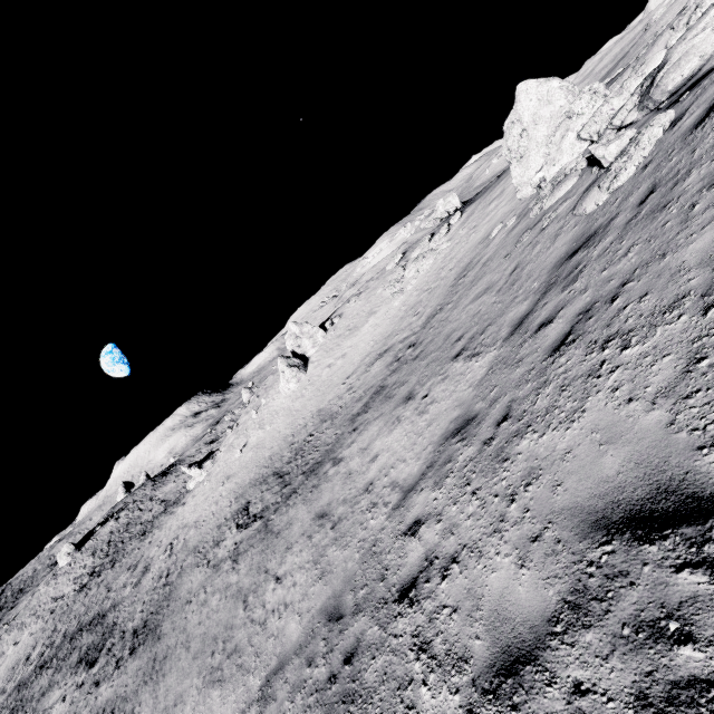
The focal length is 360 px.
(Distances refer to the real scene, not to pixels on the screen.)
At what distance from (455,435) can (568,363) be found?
263 centimetres

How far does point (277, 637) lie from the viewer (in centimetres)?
792

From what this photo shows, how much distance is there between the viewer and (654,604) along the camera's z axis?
7.86ft

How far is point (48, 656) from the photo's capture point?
2777cm

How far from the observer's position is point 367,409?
14.5 meters

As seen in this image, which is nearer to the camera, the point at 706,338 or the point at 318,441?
the point at 706,338

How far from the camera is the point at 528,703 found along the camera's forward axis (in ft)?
9.06

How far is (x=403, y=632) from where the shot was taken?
15.4 ft

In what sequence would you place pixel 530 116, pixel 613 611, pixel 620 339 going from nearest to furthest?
1. pixel 613 611
2. pixel 620 339
3. pixel 530 116

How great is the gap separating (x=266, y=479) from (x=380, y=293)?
1547 centimetres

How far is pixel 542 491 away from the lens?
3.89m

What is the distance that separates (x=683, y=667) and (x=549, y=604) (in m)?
1.06

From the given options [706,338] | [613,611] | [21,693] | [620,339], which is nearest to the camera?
[613,611]

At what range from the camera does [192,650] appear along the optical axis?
1136 centimetres

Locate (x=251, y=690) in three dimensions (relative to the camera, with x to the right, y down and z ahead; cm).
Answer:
(-217, 685, 734)

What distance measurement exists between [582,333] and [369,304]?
23532mm

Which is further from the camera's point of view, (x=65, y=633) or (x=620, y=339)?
(x=65, y=633)

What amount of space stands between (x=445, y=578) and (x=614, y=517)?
7.74ft

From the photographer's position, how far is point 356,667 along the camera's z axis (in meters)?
5.01

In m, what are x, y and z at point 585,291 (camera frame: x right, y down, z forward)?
(3.61, -1.03, 5.65)

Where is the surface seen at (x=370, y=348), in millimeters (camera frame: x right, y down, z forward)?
(875, -525, 22391)

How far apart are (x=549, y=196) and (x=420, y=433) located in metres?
8.12

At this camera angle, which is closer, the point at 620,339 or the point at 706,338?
the point at 706,338
